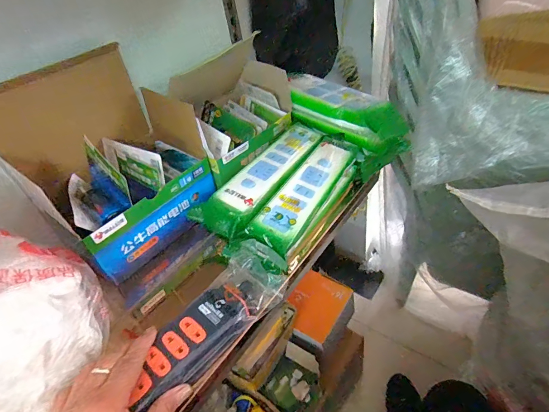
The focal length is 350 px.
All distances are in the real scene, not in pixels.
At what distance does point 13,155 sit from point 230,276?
0.908ft

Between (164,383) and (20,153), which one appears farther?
(20,153)

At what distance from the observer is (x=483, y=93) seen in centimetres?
54.1

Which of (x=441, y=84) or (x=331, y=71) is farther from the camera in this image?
(x=331, y=71)

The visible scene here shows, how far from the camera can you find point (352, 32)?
0.76m

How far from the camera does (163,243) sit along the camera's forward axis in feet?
1.58

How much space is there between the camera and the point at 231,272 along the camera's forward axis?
1.370ft

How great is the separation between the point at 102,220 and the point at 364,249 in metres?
0.99

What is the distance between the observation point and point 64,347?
30.4cm

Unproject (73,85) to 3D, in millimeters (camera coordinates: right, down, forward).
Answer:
(-241, -146, 440)

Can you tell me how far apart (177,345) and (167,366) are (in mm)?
20

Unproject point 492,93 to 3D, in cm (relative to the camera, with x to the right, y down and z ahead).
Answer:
(35.4, -18.3, 53.9)

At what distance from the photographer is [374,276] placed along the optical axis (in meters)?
1.24

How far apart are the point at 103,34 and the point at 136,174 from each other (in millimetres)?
274

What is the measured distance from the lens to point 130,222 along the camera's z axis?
1.389ft

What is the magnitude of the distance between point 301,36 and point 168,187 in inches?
21.77

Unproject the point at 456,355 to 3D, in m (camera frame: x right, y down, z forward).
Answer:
(0.542, 0.442, 0.994)

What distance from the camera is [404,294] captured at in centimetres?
111.4

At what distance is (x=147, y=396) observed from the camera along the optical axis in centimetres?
32.0

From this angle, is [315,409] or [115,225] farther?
[315,409]

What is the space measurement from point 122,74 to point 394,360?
3.481ft

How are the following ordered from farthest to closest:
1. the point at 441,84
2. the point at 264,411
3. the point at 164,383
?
the point at 264,411
the point at 441,84
the point at 164,383

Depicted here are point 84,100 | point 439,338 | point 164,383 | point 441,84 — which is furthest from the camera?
point 439,338
